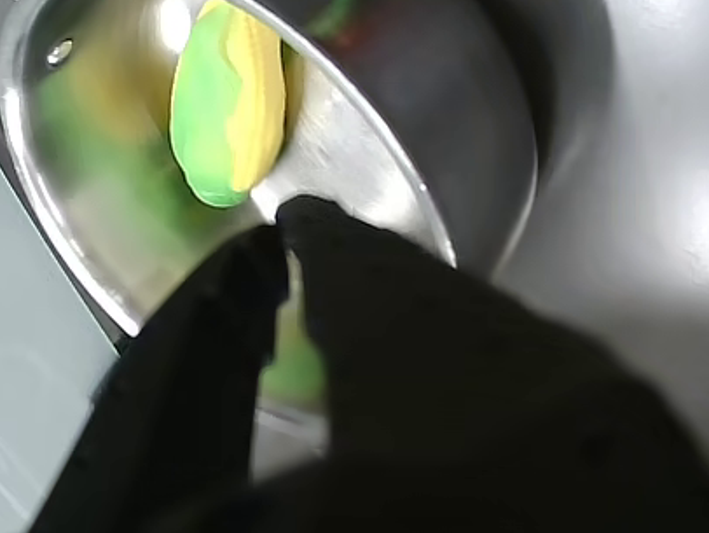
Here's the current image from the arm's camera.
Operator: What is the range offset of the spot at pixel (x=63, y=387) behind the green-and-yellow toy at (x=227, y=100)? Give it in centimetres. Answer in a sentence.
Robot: Depth-wise, the spot at pixel (x=63, y=387) exceeds the green-and-yellow toy at (x=227, y=100) by 25.3 cm.
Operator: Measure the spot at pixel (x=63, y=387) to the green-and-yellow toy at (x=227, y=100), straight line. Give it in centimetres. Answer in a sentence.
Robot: The real-world distance between the spot at pixel (x=63, y=387) and the green-and-yellow toy at (x=227, y=100) is approximately 35.0 cm.
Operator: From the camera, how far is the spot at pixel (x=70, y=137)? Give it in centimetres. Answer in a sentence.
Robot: From the lens, the spot at pixel (x=70, y=137) is about 32.0 cm away.
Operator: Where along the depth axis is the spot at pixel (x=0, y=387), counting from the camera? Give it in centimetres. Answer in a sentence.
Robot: Judging by eye, the spot at pixel (x=0, y=387) is 52.8 cm from the camera.
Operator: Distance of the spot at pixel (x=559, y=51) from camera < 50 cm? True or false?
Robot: true
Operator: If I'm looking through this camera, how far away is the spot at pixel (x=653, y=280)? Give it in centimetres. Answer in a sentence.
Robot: The image puts the spot at pixel (x=653, y=280) at a depth of 29.5 cm.
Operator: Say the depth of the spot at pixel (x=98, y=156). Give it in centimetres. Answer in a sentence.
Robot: The distance between the lens and the spot at pixel (x=98, y=156) is 34.0 cm.
